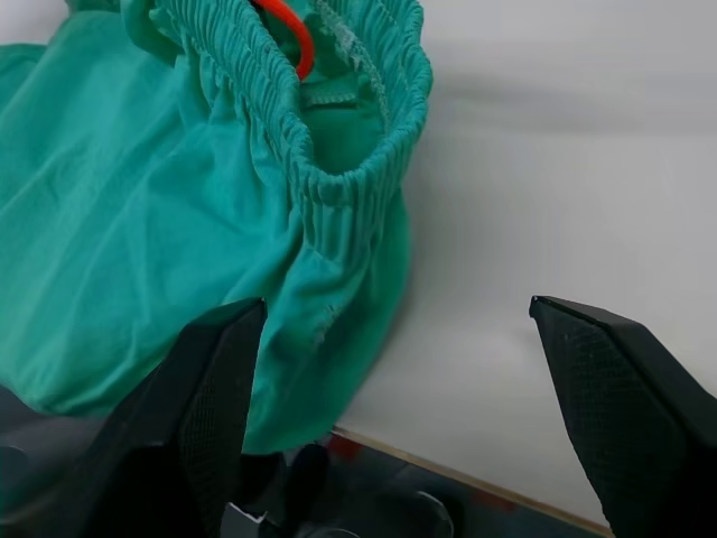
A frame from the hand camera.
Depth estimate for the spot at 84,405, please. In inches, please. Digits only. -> 5.3
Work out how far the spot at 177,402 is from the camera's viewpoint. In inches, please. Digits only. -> 2.4
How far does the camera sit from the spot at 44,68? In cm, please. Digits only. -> 20.4
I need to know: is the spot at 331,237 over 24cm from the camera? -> no
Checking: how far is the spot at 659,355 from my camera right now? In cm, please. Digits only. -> 6.9
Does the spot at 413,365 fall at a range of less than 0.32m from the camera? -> yes
